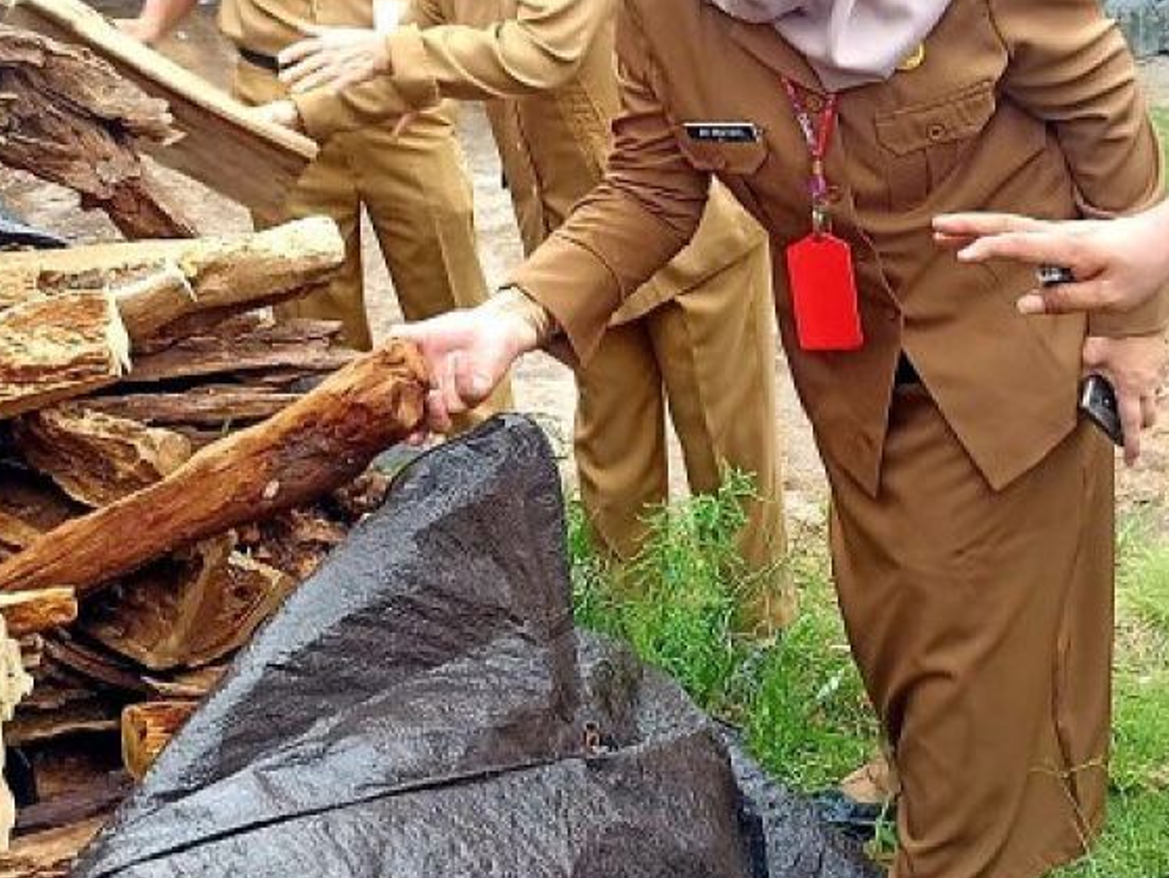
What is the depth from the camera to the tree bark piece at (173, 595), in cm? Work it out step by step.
Opposite edges: (100, 649), (279, 568)
Actual size across the view ≈ 25.1 cm
Size in the image = √((279 − 100)² + (649 − 568)²) = 196 px
Focal length ≈ 1670 px
Distance = focal length × actual size / size in the image = 1670 × 25.1 / 196 = 213.9 cm
